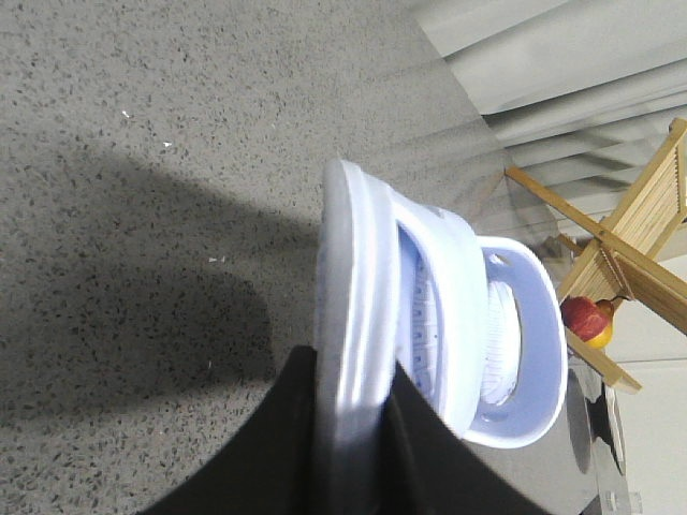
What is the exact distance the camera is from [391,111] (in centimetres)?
52.0

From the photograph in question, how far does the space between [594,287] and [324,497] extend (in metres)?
0.933

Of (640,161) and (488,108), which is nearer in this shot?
(488,108)

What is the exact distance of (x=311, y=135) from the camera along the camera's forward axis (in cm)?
38.1

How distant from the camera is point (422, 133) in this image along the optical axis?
0.589 meters

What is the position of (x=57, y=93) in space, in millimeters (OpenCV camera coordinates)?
(-115, -57, 214)

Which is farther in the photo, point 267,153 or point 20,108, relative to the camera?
point 267,153

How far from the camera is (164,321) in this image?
0.241 meters

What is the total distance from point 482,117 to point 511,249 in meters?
0.663

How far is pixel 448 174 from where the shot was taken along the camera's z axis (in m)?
0.643

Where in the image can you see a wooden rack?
(633, 237)

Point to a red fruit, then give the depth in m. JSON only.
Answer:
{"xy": [584, 315], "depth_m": 0.835}

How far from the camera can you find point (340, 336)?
97 mm

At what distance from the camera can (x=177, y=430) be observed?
23.7 centimetres

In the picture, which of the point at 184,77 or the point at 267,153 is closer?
the point at 184,77

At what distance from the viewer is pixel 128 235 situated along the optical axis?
23.2 cm

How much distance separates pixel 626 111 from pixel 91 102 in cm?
86.4

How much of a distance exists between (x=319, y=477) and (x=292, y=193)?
266 millimetres

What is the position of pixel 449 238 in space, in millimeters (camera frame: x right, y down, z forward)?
(32, 1, 160)
